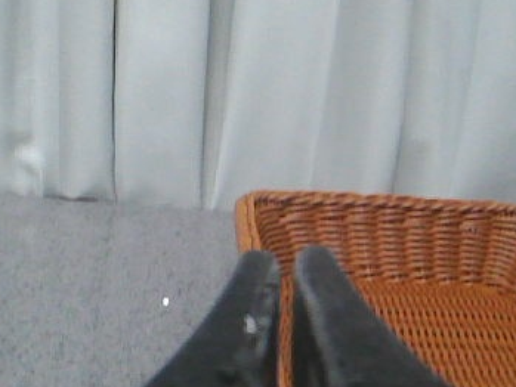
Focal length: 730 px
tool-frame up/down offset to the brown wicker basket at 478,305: 0.22 metres down
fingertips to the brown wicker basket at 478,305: 0.43 metres
